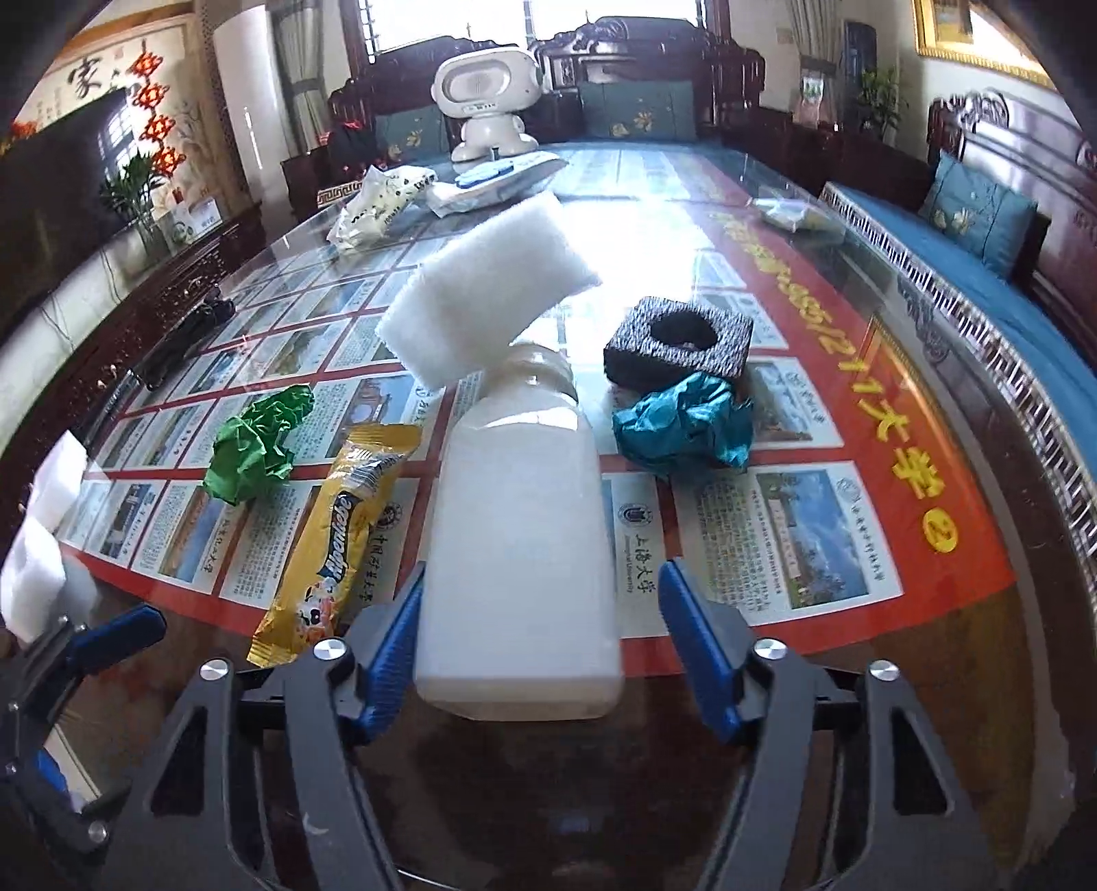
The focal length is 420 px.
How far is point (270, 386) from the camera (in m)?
0.26
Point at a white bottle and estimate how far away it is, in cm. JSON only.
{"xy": [520, 639], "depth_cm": 8.6}
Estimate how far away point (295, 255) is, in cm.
48.3
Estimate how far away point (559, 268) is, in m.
0.17
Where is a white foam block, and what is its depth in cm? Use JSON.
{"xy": [451, 323], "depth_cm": 16.0}
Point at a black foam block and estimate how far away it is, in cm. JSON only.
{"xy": [642, 351], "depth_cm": 19.0}
